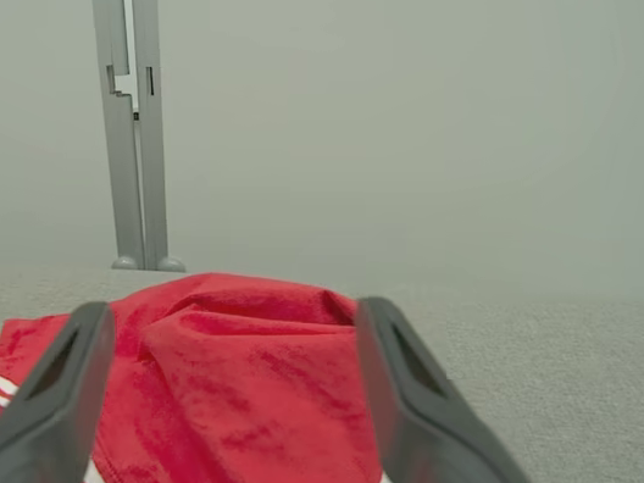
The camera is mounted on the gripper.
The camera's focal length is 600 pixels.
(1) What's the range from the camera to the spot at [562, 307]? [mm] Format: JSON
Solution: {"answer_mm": 504}
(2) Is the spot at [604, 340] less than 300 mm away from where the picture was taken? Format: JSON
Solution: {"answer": false}
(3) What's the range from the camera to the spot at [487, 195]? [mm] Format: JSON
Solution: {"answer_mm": 826}
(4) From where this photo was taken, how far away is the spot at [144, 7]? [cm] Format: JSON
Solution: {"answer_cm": 71}
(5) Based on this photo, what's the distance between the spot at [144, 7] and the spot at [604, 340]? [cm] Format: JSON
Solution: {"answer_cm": 60}
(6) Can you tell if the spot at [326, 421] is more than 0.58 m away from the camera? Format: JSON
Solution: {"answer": false}
